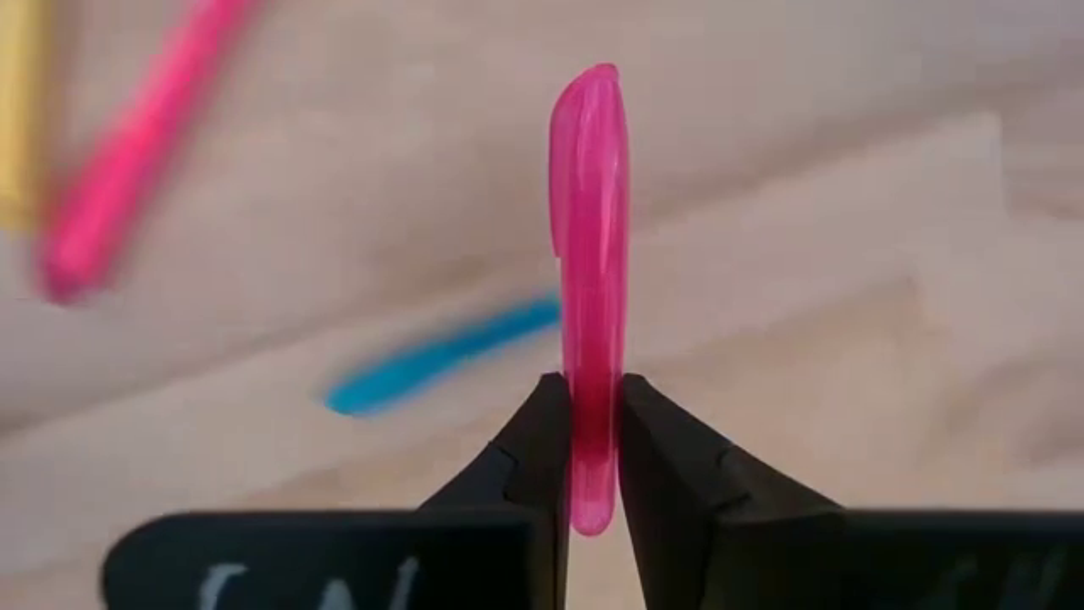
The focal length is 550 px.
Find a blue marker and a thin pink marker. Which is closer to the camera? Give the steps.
Blue marker: pixel (400, 375), depth ≈ 18.0 cm
Thin pink marker: pixel (588, 136), depth ≈ 9.5 cm
Depths: 9.5 < 18.0
Closer: thin pink marker
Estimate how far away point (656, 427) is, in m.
0.081
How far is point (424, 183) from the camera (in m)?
0.169
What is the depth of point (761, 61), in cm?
17.0
